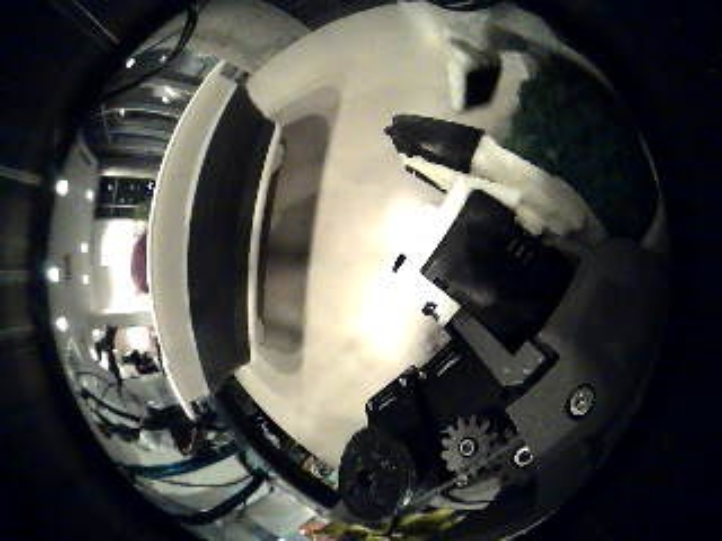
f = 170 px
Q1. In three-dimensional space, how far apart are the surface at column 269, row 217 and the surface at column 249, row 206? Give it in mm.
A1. 46

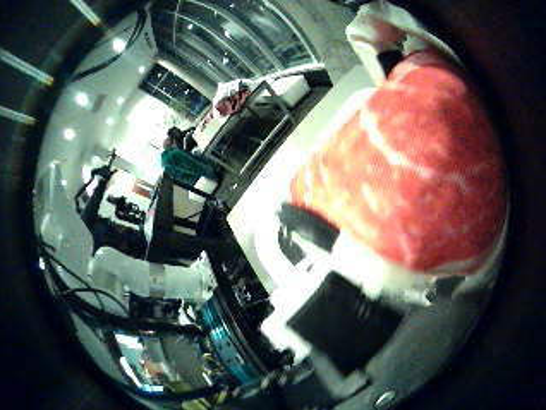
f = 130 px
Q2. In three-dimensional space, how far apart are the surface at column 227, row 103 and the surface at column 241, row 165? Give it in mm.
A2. 871

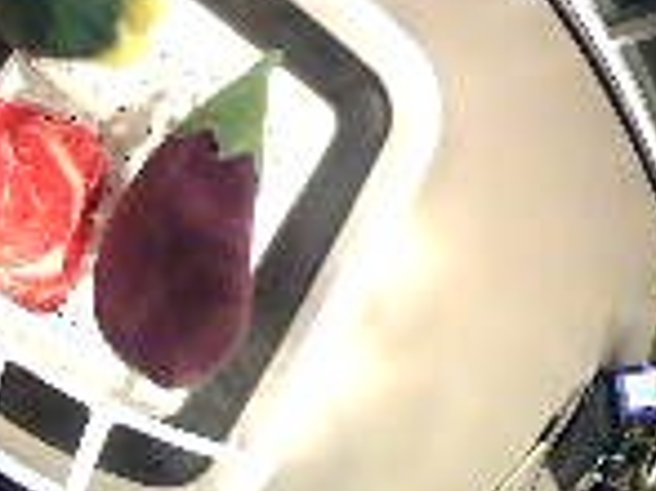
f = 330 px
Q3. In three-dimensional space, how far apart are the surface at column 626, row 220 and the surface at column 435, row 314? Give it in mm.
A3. 647

